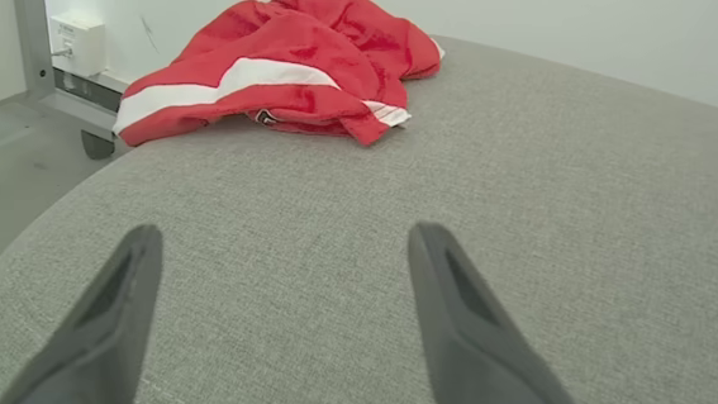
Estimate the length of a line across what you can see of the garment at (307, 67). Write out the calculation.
Actual span ~ 20.7 cm
Opposite edges: (162, 68), (438, 67)
Apparent span = sqrt((438 - 162)**2 + (68 - 67)**2) = 276 px
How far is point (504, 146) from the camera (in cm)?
37.0
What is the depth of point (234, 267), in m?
0.286
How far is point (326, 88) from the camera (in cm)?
36.6
